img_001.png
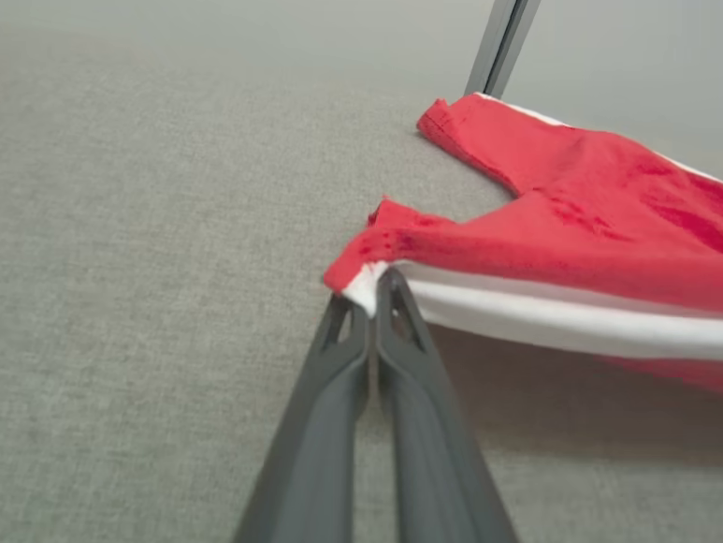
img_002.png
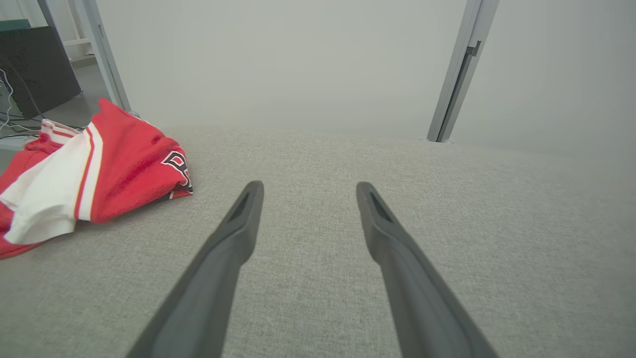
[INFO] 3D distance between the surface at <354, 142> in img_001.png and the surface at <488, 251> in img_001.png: 7.5 inches
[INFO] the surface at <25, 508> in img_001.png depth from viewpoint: 5.1 inches
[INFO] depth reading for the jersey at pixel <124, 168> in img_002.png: 9.5 inches
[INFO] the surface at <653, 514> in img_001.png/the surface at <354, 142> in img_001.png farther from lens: the surface at <354, 142> in img_001.png
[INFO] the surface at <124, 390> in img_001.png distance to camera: 6.1 inches
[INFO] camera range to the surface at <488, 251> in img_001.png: 4.6 inches
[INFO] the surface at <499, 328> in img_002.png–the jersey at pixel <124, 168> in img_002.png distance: 13.8 inches
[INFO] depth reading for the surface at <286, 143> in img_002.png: 15.0 inches
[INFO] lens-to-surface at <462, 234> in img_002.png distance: 8.8 inches
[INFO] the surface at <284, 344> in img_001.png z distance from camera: 6.9 inches
